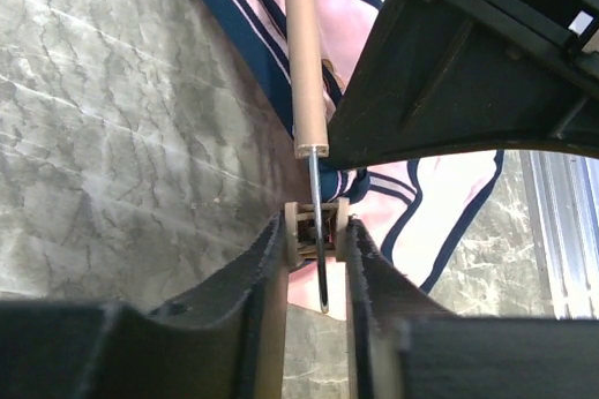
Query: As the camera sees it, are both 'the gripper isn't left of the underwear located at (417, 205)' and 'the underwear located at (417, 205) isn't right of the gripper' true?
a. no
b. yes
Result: a
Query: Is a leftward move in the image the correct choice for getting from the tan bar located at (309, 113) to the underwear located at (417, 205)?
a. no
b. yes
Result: a
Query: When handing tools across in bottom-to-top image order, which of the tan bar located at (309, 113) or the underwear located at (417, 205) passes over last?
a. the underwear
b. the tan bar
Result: b
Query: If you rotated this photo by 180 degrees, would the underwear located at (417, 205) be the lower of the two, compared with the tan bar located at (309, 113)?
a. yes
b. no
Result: b
